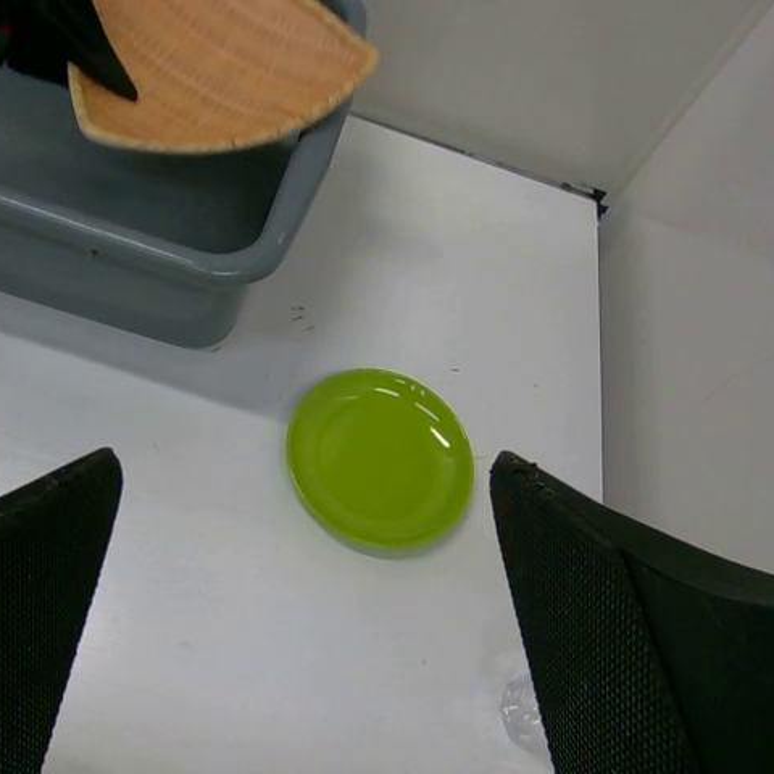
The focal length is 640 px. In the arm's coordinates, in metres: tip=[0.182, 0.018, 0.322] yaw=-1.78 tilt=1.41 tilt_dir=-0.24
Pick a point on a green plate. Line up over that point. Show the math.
Green plate: at (376, 450)
Spot straight below the gripper: (224, 647)
Gap right in the picture: about 0.105 m
Gap up in the picture: about 0.146 m
Picture right, in the arm's axes = (cos(yaw), sin(yaw)) = (cos(-1.78), sin(-1.78)) = (-0.208, -0.978)
Picture up, in the arm's axes = (-sin(yaw), cos(yaw)) = (0.978, -0.208)
Move = gap right * picture right + gap up * picture up = 0.105 * (-0.208, -0.978) + 0.146 * (0.978, -0.208) = (0.121, -0.133) m
Target = tip + move = (0.182, 0.018) + (0.121, -0.133) = (0.303, -0.115) m
Length of the move = sqrt(0.121^2 + (-0.133)^2) = 0.180 m
Already lined up (within 0.02 m)? 0.180 >= 0.02, so no
